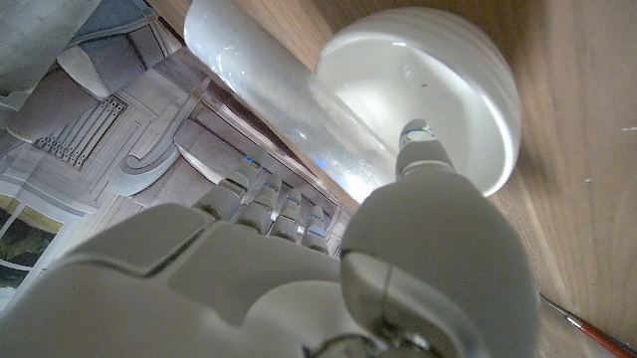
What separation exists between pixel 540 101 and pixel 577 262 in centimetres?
19.6

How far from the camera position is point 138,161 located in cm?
58.6

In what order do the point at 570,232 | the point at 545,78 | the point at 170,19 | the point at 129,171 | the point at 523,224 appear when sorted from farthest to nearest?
1. the point at 129,171
2. the point at 170,19
3. the point at 523,224
4. the point at 570,232
5. the point at 545,78

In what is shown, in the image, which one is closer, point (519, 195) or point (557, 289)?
point (519, 195)

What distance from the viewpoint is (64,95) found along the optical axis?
0.485m

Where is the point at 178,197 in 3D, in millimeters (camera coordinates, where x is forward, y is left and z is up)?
(662, 424, -30)

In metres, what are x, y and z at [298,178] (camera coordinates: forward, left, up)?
(0.799, 0.081, 0.027)

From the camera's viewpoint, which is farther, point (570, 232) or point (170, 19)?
point (170, 19)

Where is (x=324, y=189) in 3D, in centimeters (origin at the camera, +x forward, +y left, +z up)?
(84.9, -1.7, -1.0)

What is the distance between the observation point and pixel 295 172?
79.2 centimetres

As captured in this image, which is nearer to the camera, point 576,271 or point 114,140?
point 576,271

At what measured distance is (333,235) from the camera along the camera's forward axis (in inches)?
35.19

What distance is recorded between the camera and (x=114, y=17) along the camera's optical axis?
0.515 meters

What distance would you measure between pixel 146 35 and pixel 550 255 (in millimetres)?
851

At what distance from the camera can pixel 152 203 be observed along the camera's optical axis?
0.629 m

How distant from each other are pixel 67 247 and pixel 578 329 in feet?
3.483

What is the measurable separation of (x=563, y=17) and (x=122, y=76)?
74.5cm

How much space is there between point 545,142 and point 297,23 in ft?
0.759

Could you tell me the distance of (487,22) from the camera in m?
0.121

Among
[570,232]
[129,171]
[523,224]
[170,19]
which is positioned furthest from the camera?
[129,171]

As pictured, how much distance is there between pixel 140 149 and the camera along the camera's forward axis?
0.582m

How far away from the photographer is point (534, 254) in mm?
264

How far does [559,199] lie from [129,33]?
0.812 meters
